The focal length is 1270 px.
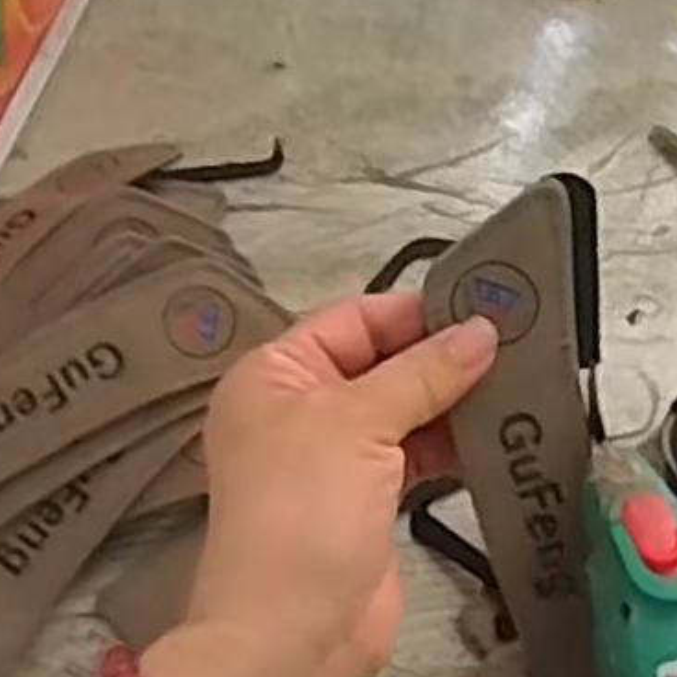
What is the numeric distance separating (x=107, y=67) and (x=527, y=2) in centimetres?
19.5

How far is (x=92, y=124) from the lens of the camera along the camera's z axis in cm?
55.4

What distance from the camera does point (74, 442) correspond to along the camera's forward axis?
44.0cm

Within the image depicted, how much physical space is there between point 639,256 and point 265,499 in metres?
0.266

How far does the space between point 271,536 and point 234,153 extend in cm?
26.3

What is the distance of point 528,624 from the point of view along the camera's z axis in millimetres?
389

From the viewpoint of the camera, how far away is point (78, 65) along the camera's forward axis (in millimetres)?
568

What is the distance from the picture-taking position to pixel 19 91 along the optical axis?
1.820 feet

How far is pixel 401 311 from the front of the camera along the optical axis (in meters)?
0.378

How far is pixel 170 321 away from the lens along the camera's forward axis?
44.7 centimetres

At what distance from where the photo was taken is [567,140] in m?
0.549

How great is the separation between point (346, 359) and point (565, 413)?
6.7 cm

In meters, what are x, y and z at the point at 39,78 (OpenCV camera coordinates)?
(-0.131, -0.115, 0.560)

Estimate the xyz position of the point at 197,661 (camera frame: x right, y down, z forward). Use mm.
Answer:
(-34, 78, 312)

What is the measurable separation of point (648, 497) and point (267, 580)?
4.31 inches

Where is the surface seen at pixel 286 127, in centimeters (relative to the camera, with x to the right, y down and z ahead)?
(-2.3, -9.3, 55.5)

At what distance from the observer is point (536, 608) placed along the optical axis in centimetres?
38.7
